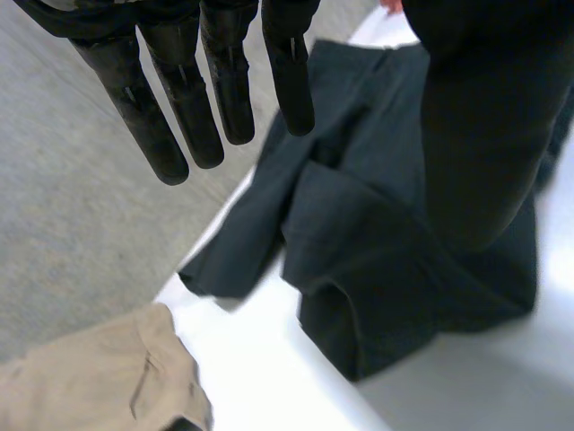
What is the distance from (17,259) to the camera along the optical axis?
59.5cm

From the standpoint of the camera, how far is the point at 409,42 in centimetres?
49.9

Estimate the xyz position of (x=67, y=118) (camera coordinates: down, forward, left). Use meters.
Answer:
(-0.179, 0.627, 0.396)

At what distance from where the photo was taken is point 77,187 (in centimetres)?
63.5

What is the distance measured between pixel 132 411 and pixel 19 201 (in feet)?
1.58

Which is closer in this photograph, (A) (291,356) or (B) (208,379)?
(A) (291,356)

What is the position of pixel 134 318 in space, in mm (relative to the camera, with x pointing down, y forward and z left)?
(142, 498, 219)

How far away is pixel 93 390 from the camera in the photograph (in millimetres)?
358

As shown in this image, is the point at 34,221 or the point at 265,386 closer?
the point at 265,386

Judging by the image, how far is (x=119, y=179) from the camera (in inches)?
26.23

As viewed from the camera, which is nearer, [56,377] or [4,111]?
[56,377]

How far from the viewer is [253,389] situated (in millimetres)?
264

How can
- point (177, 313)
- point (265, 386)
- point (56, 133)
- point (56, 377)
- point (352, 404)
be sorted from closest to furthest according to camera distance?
point (352, 404) → point (265, 386) → point (56, 377) → point (177, 313) → point (56, 133)

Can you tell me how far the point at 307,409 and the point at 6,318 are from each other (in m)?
0.62

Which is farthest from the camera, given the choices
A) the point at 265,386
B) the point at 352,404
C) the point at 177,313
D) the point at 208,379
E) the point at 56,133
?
the point at 56,133

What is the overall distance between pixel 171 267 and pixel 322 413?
56.7cm

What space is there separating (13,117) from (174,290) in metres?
0.40

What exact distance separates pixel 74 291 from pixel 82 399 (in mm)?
341

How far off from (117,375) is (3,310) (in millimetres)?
360

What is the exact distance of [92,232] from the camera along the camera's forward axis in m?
0.65

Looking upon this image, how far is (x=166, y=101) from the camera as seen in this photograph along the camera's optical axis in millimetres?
698

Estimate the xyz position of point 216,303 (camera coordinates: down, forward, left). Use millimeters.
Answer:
(103, 423, 86)

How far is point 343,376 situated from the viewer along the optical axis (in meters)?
0.21
